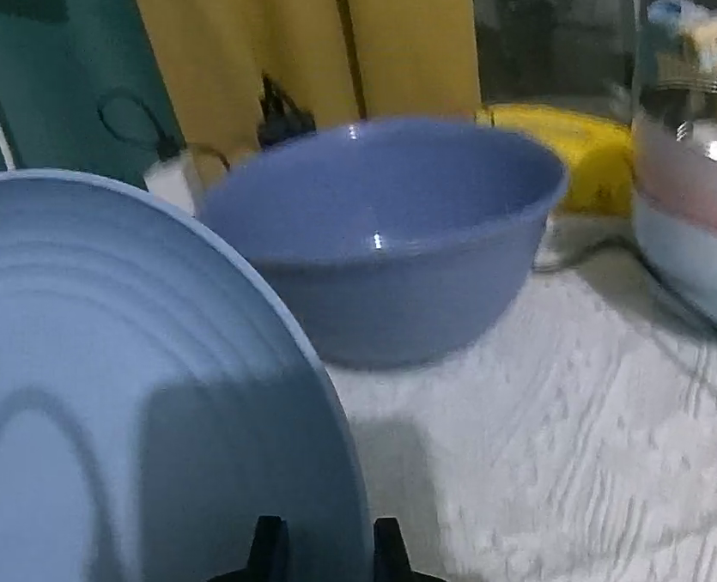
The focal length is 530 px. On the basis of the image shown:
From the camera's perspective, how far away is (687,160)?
0.178m

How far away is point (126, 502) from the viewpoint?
0.124m

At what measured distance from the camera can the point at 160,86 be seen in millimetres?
411

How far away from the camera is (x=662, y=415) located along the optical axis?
18.9 centimetres

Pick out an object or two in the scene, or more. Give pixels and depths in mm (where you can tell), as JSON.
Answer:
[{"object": "desk", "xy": [634, 485], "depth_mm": 164}, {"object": "blue bowl", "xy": [385, 245]}]

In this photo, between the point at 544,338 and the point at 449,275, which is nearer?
the point at 449,275

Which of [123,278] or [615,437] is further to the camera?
[615,437]

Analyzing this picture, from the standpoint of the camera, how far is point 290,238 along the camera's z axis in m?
0.278

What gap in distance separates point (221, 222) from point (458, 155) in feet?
0.422

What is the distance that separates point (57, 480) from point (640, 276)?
29.7cm

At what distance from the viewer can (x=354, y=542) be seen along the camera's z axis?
0.333 ft

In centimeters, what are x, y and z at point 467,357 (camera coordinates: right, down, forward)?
(5.1, 3.0, 24.4)

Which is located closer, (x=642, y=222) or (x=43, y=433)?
(x=43, y=433)

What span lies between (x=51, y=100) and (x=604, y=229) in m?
0.435

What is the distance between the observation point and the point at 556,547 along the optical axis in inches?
5.93

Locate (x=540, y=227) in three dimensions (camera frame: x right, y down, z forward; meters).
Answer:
(0.069, -0.026, 0.193)

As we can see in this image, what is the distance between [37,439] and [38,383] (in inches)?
0.64

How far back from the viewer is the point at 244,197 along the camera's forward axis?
0.854ft
